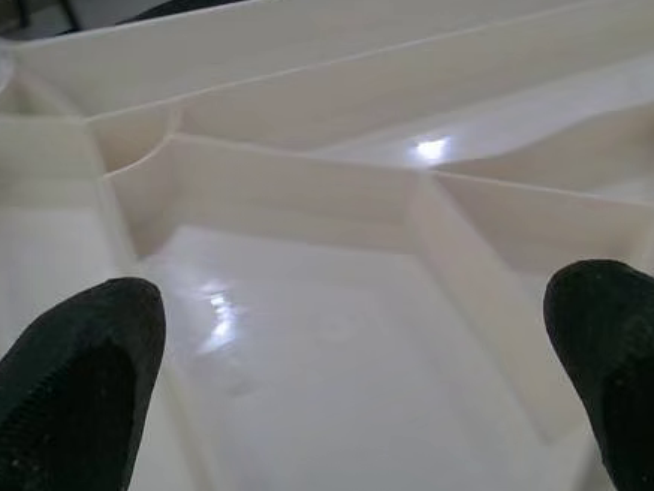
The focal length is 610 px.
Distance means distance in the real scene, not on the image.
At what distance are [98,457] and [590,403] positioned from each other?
0.069m

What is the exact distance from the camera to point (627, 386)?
3.08 inches

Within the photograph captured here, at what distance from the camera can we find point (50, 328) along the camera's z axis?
3.01 inches

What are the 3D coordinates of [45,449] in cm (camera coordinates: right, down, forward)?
(-3.0, 2.2, 6.4)

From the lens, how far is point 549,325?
4.28 inches

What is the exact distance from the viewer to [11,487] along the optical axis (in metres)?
0.060

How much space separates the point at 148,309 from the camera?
0.302ft

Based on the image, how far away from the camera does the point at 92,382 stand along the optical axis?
72 mm

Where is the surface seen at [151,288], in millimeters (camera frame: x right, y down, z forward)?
(-29, 7, 99)

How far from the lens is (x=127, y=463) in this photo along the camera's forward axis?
8.5cm

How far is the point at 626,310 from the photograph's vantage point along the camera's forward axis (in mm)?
81

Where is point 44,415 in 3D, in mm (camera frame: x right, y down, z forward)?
(-30, 18, 64)

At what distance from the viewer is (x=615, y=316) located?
0.270ft
